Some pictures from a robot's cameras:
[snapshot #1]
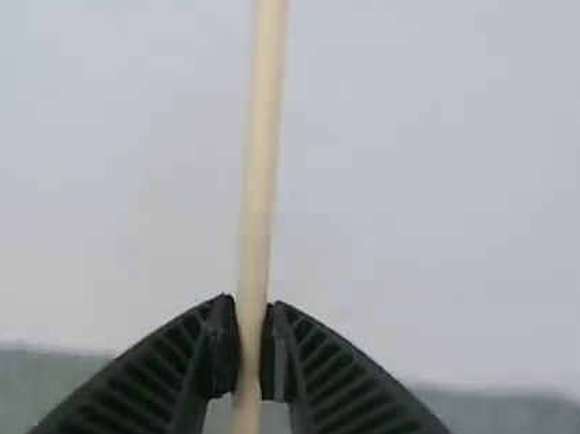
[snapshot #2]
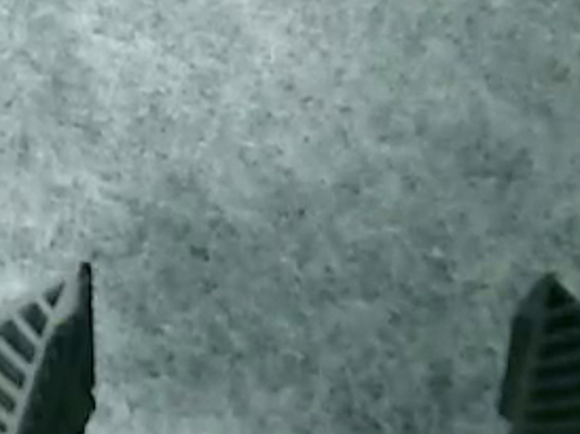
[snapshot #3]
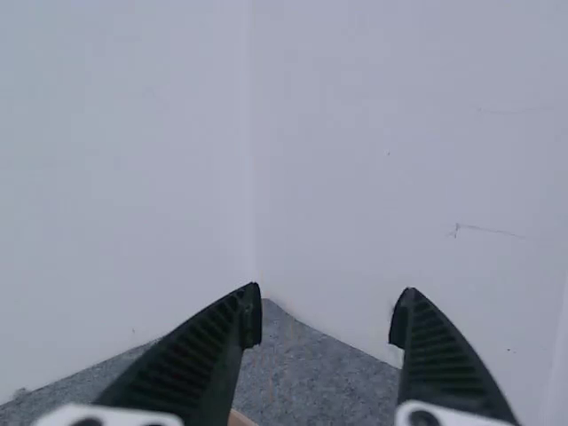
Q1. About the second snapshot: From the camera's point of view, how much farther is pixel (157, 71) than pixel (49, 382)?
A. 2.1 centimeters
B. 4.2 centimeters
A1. B.

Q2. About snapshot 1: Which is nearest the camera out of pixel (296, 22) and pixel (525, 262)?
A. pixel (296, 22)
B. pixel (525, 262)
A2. A.

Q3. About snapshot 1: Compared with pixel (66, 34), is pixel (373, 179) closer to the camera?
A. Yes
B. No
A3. B.

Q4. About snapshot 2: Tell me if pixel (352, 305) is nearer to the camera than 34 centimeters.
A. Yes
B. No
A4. A.

